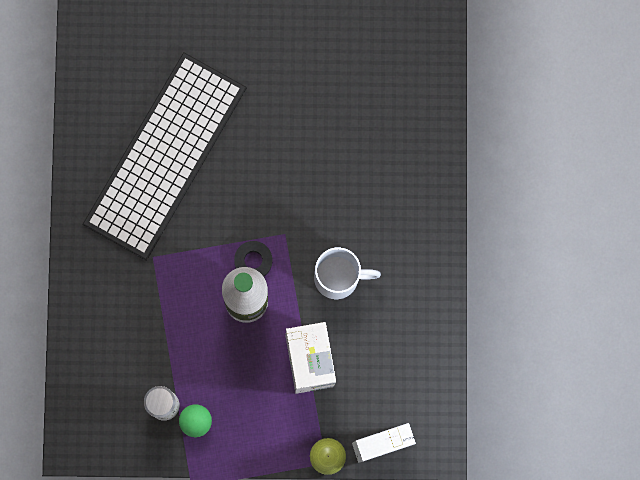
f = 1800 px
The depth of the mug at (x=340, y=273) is 3.18 metres.
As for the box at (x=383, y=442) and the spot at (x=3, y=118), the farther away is the spot at (x=3, y=118).
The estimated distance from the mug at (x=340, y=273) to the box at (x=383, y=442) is 0.35 metres.
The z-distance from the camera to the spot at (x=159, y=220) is 3.17 metres.
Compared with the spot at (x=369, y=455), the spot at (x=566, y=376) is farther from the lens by 0.94 metres.
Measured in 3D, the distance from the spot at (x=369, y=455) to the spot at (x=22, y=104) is 1.41 metres.
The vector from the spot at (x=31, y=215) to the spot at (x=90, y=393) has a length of 0.89 metres.
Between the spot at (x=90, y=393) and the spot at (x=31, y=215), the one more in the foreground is the spot at (x=90, y=393).
